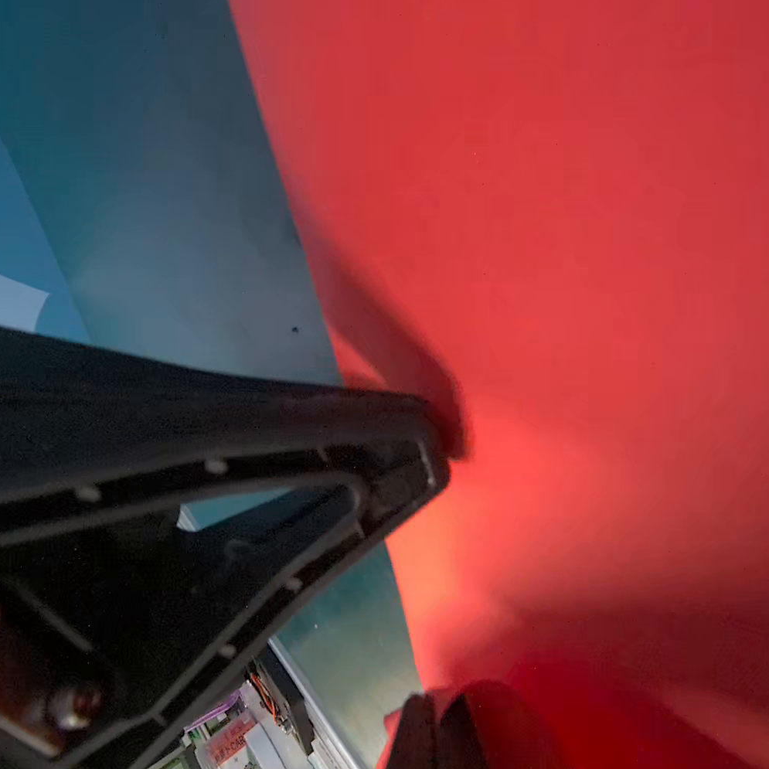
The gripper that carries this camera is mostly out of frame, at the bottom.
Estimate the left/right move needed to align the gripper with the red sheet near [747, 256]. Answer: Right by 2.7 cm
